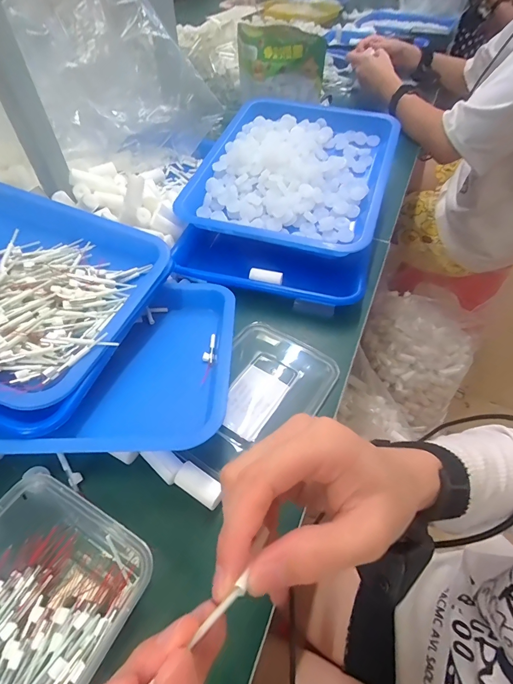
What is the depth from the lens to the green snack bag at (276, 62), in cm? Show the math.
Edges: (238, 56), (325, 56)
True size across the view ~ 15.7 cm
Apparent size = 325 - 238 = 87 px
Focal length ~ 350 px
Distance = focal length * true size / apparent size = 350 * 15.7 / 87 = 63.2 cm
